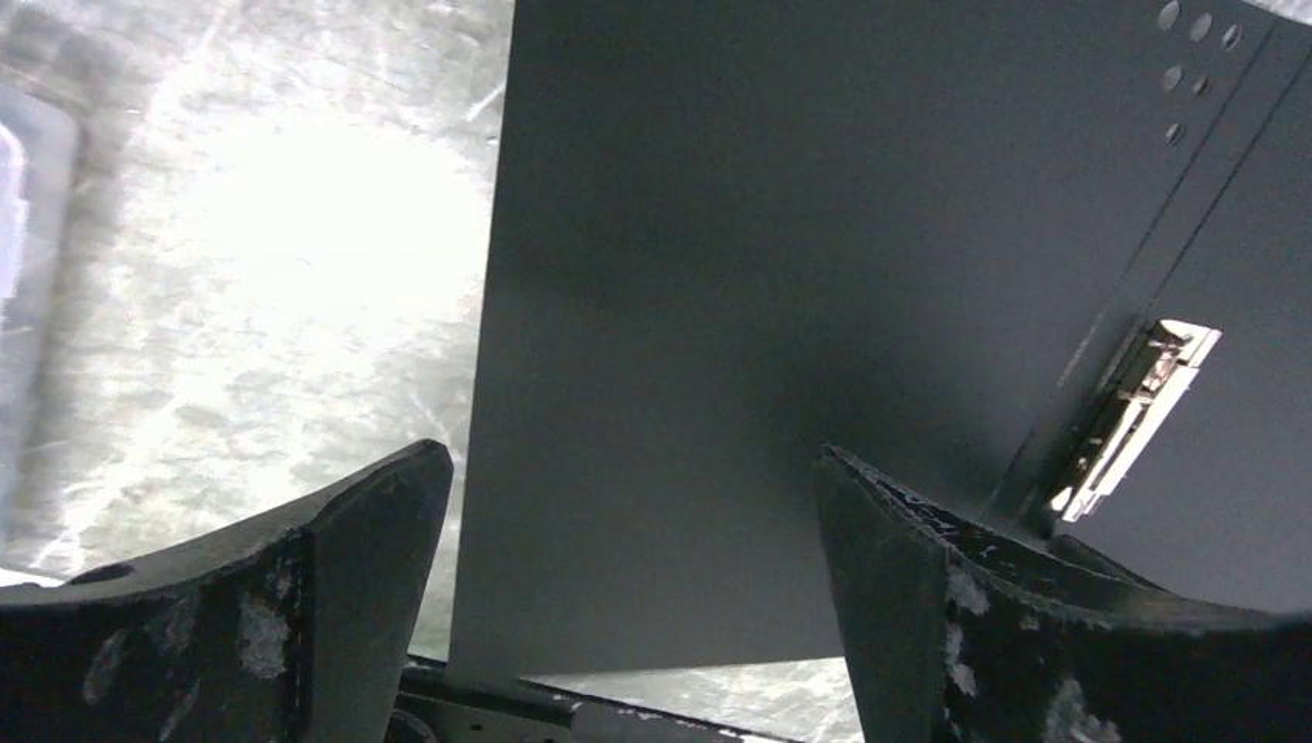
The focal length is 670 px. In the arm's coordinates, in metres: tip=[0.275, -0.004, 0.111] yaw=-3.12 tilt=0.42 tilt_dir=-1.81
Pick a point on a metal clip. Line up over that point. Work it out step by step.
Metal clip: pixel (1159, 375)
Spot straight below the gripper: (606, 292)
Offset right in the image ≈ 0.226 m
Offset up in the image ≈ -0.039 m
Image right, in the arm's axes = (cos(yaw), sin(yaw)) = (cos(-3.12), sin(-3.12)) = (-1.000, -0.022)
Image up, in the arm's axes = (-sin(yaw), cos(yaw)) = (0.022, -1.000)
Move = offset right × image right + offset up × image up = 0.226 × (-1.000, -0.022) + (-0.039) × (0.022, -1.000) = (-0.227, 0.034) m
Target = tip + move = (0.275, -0.004) + (-0.227, 0.034) = (0.048, 0.030) m
Length of the move = √((-0.227)² + 0.034²) = 0.230 m
Lined up before the move (within 0.02 m)? 0.230 ≥ 0.02, so no
